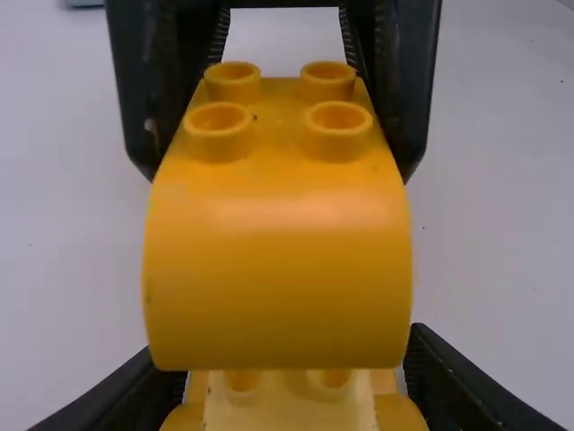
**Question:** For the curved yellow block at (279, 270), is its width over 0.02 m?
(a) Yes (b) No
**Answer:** (a) Yes

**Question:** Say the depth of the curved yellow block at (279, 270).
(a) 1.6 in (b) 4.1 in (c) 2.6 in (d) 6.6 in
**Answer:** (a) 1.6 in

